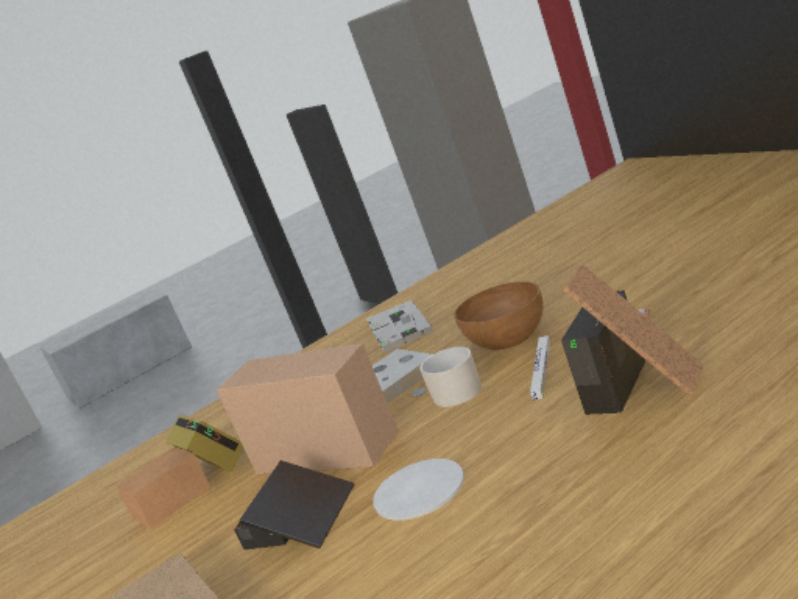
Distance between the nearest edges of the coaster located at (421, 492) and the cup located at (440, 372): 11.8 centimeters
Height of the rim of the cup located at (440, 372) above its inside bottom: 4.4 centimeters
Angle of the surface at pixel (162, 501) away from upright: 0°
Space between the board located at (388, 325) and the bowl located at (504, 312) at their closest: 9.4 centimeters
